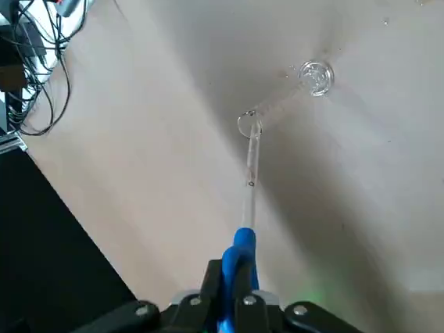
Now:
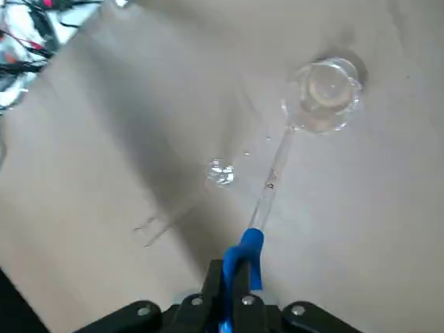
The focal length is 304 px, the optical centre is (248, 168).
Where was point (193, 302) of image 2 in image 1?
on the gripper
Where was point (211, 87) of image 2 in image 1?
out of view
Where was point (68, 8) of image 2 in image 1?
out of view
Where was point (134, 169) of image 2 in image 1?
[207, 90]
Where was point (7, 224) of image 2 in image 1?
[75, 170]
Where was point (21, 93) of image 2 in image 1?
[83, 15]
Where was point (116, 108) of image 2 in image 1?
[189, 14]
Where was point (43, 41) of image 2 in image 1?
out of view
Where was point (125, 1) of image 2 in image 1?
out of view
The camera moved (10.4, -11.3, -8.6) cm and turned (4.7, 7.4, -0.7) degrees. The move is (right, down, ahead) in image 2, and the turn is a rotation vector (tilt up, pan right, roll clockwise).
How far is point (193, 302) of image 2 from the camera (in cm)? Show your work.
In image 1: it moves with the camera, so can't triangulate
Estimated depth ≈ 10.7 cm
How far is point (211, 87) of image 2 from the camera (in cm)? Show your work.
In image 1: out of view, so can't triangulate
Estimated depth ≈ 54.8 cm
